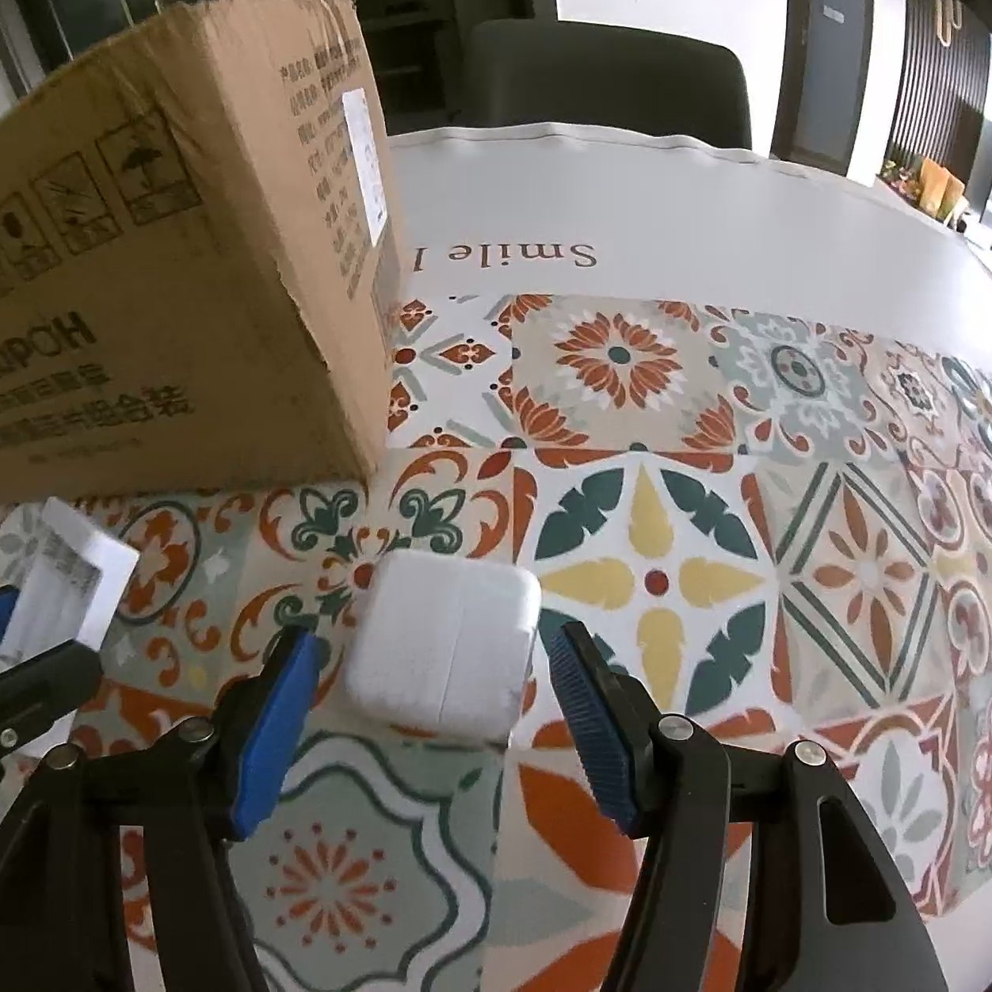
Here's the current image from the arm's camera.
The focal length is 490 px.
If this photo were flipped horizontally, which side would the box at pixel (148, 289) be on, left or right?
Right.
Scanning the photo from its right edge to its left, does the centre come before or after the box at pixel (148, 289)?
Before.
